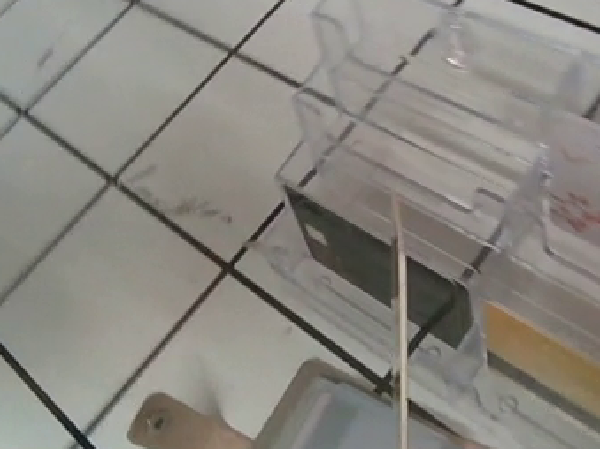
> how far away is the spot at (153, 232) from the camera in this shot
About 36.8 cm.
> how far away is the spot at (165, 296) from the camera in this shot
About 34.5 cm.
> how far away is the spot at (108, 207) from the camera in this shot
About 38.8 cm.
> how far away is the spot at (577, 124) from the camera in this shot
About 19.7 cm.
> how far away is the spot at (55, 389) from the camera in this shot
About 34.2 cm.
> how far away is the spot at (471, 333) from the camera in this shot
About 25.3 cm.
